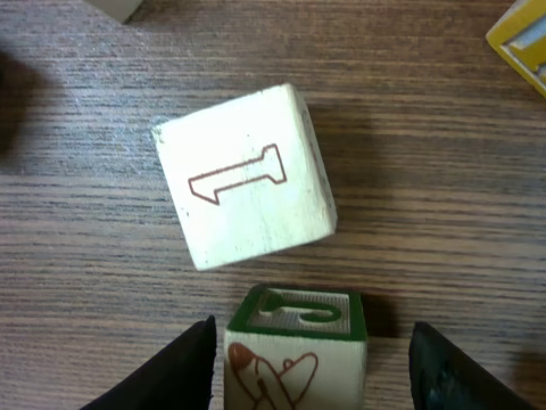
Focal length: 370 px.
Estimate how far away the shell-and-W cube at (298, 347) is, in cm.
7.6
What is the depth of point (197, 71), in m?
0.100
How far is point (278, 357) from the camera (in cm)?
7.7
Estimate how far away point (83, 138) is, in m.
0.104
